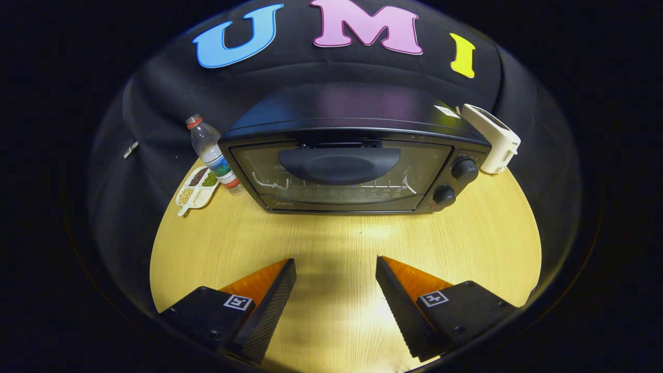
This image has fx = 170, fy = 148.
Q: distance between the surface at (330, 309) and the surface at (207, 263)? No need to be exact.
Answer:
approx 220 mm
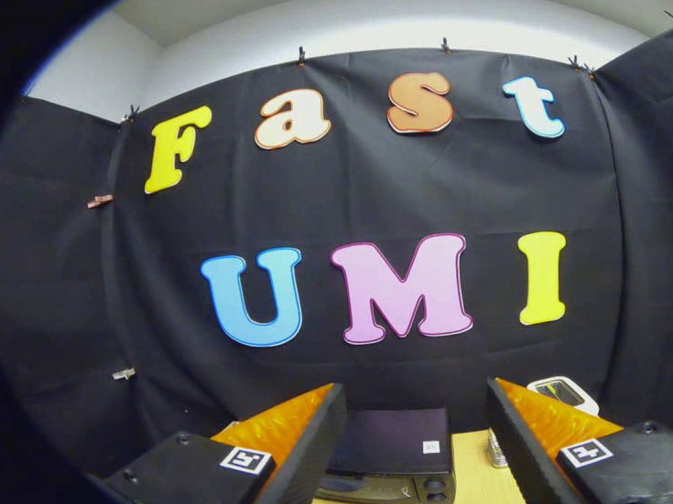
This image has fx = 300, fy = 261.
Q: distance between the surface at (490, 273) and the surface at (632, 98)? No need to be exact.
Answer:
approx 1045 mm
